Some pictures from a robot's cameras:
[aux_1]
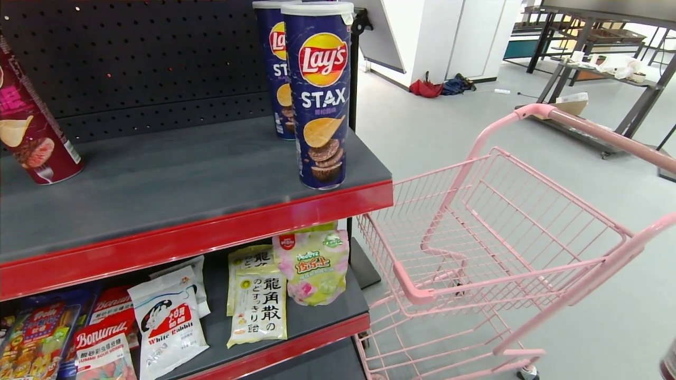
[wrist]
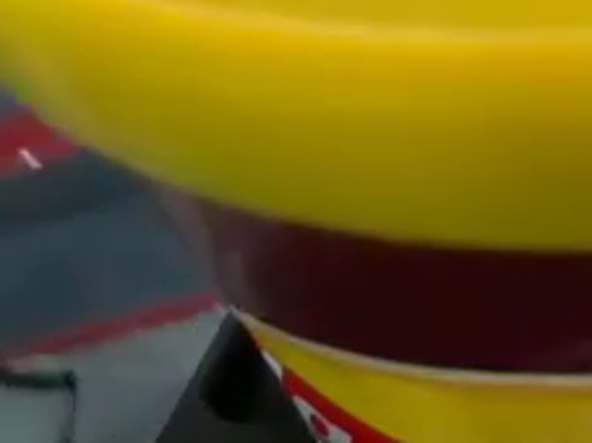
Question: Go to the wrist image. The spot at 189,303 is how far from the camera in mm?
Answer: Estimated at 1014 mm.

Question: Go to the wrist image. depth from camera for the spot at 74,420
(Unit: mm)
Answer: Maybe 1089 mm.

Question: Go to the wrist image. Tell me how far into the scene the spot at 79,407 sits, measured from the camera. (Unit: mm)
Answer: The spot at 79,407 sits about 1091 mm away.

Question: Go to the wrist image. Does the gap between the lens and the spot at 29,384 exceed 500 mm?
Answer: yes

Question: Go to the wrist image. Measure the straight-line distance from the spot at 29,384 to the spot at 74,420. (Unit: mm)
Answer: They're about 69 mm apart.

